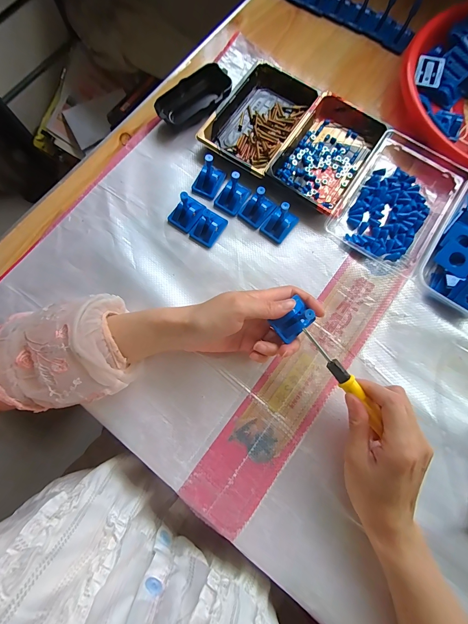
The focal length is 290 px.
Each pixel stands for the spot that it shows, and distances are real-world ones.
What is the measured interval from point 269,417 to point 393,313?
7.69 inches

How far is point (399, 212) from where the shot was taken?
1.233ft

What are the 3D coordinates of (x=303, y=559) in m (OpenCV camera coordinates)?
(0.071, 0.254, 0.307)

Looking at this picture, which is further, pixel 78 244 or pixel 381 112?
pixel 381 112

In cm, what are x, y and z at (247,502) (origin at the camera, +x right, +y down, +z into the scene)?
(1.3, 20.0, 31.0)

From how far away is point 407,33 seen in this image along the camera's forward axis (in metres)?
0.43

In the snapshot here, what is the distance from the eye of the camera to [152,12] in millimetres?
837

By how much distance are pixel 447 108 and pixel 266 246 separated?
34.2 centimetres

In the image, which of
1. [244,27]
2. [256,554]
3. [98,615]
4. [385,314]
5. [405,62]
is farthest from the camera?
[244,27]

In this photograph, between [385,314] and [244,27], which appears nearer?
[385,314]

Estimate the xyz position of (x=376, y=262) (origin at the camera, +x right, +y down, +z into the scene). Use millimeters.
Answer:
(181, -64, 368)

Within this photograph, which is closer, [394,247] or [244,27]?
[394,247]

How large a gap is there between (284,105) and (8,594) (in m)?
0.59

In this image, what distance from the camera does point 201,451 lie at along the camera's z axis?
32.1 centimetres

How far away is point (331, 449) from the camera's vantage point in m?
0.33

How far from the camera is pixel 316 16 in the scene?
45.1 cm

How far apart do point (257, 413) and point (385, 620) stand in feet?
0.71

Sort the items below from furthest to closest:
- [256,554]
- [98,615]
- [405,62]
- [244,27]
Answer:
[244,27] > [405,62] > [256,554] > [98,615]

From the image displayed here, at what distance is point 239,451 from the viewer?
32.1cm

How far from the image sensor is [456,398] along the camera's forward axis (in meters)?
0.34

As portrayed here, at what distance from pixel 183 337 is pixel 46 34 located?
1.12m

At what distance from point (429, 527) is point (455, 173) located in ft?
1.38

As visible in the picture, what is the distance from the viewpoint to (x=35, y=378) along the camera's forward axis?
267 mm
